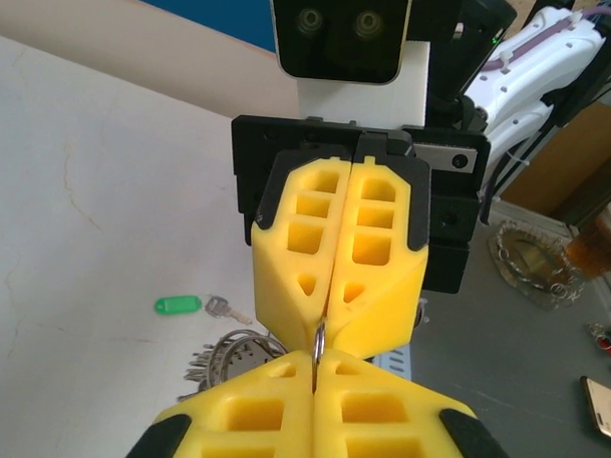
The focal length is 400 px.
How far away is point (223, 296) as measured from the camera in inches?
17.72

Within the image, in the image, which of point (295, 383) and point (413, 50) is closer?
point (295, 383)

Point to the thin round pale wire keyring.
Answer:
(317, 339)

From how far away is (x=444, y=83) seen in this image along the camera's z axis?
0.668ft

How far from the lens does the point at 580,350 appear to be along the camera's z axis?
22.60 inches

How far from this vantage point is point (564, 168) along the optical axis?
93.3cm

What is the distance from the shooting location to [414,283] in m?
0.11

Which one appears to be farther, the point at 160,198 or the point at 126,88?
the point at 126,88

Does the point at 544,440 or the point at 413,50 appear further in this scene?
the point at 544,440

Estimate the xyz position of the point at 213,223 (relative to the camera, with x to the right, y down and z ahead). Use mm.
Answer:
(-120, -7, 516)

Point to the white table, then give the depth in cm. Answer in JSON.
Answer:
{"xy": [87, 185], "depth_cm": 49.3}

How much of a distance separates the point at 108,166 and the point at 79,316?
22.3 cm

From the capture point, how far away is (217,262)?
18.82 inches

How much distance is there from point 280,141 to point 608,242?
0.72m

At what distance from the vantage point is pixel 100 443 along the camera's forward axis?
323 mm

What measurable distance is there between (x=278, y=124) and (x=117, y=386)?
31.7 centimetres

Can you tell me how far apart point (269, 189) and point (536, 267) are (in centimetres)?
68.3

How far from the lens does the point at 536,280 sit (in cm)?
63.9

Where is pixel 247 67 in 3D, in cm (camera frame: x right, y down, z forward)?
(-9.7, -27.0, 65.5)

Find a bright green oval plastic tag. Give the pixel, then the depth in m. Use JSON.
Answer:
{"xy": [178, 306], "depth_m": 0.420}
